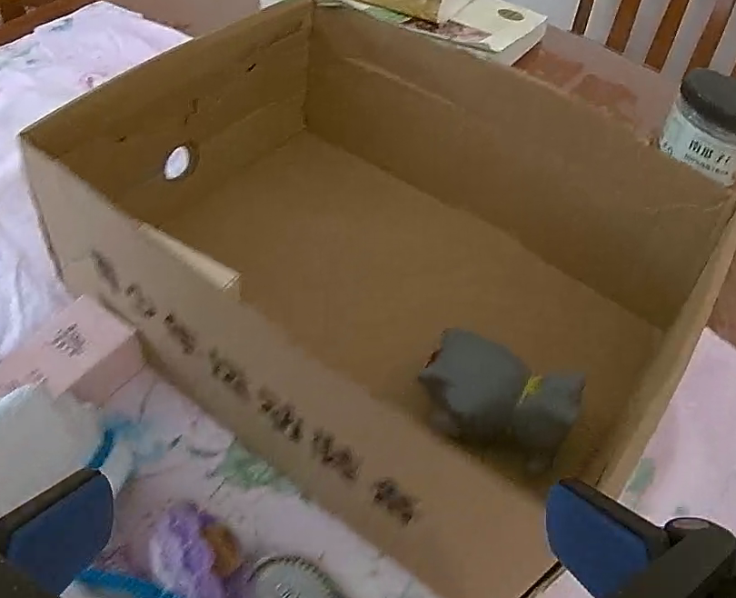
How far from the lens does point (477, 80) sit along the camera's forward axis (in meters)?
0.369

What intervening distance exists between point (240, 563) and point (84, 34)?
497mm

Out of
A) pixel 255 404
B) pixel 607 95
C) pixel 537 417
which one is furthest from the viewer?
pixel 607 95

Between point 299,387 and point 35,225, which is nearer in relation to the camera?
point 299,387

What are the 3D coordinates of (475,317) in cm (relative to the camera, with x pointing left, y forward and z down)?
(-5.9, 36.9, 1.0)

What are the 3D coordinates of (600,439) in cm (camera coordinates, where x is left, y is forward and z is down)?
(-11.7, 32.2, 7.0)

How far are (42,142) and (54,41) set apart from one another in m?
0.321

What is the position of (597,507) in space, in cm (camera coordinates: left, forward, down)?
(-4.1, 11.0, 3.6)

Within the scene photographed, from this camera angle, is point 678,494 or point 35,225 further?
point 35,225

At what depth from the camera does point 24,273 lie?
0.358 meters

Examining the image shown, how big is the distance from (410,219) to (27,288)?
0.763 feet

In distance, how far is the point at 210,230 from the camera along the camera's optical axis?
39.4 centimetres

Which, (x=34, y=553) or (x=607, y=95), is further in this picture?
(x=607, y=95)

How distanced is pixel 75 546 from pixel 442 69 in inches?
13.37

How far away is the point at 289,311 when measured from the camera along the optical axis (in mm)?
360

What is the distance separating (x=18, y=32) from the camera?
1.815 feet

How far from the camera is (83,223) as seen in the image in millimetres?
278

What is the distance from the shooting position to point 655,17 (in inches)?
44.24

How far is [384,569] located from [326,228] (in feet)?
0.681

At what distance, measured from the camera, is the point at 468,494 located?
0.202 m

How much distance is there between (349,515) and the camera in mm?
271

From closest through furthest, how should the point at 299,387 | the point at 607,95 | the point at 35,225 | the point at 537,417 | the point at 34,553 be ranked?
1. the point at 34,553
2. the point at 299,387
3. the point at 537,417
4. the point at 35,225
5. the point at 607,95

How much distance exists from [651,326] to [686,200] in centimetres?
8.6
